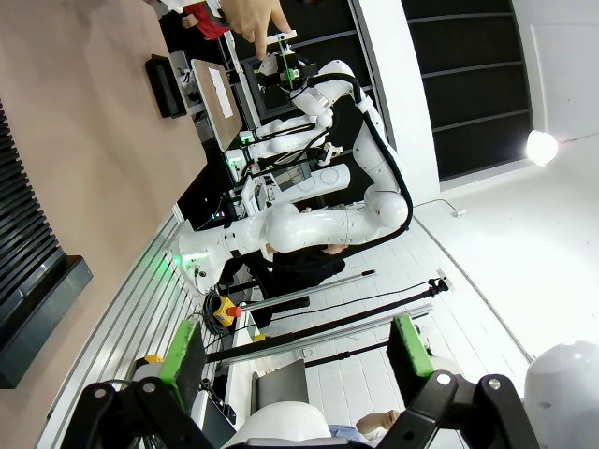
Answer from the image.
Question: What's the range from the camera to the spot seen at (166, 87) (feet)? Use a full sentence.
Answer: The photo places the spot seen at (166, 87) at a depth of 2.7 ft.

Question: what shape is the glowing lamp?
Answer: round, like a ball

Question: Please tell me the depth of the spot at pixel (236, 198) as seen from the camera. [feet] Tell me briefly.
Answer: The spot at pixel (236, 198) sits 7.1 ft from the camera.

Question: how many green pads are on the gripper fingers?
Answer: There are two green pads.

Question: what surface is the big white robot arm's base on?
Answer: a slotted silver metal surface

